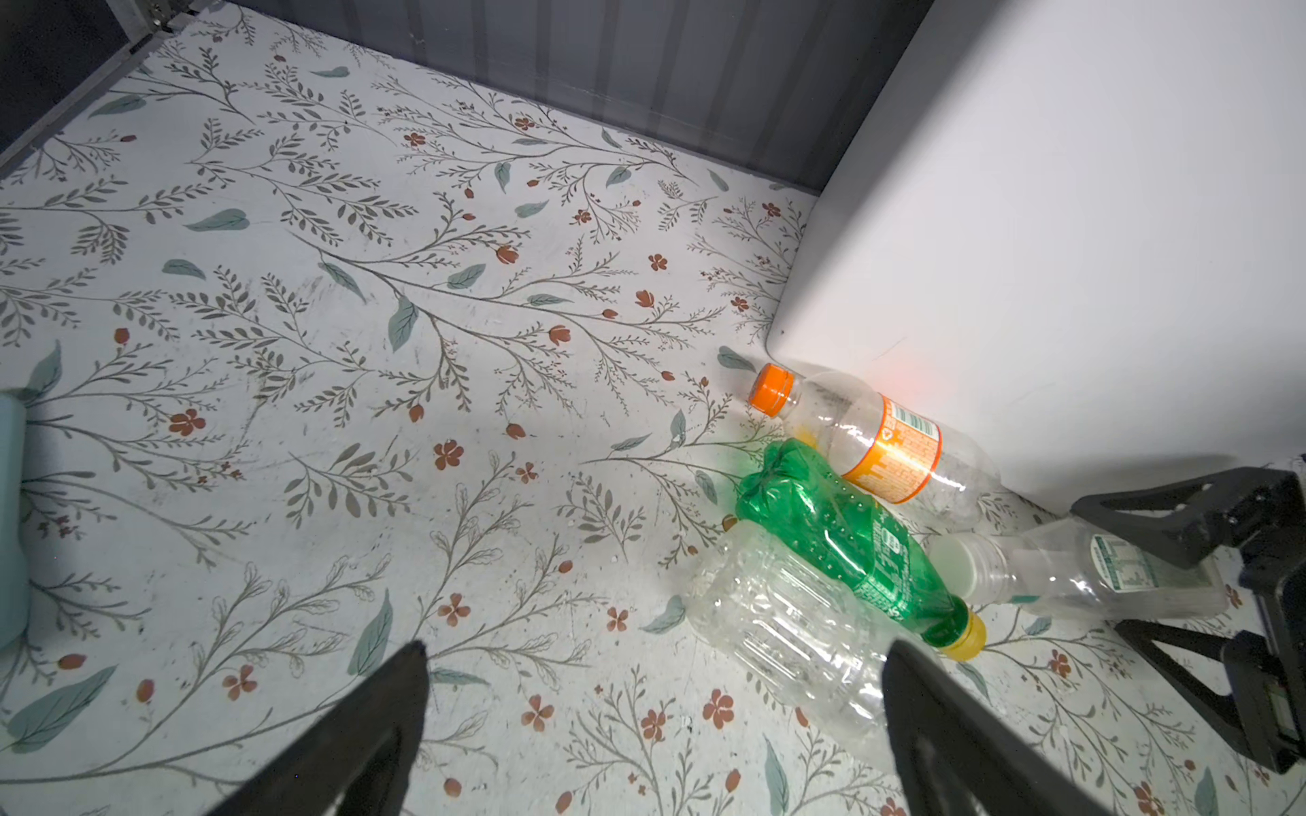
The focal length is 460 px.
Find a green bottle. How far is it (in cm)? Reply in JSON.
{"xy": [832, 522], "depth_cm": 25.6}
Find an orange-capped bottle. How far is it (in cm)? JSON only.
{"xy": [905, 457], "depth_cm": 27.8}
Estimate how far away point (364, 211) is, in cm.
32.2
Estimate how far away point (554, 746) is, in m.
0.217
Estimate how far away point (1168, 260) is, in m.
0.192
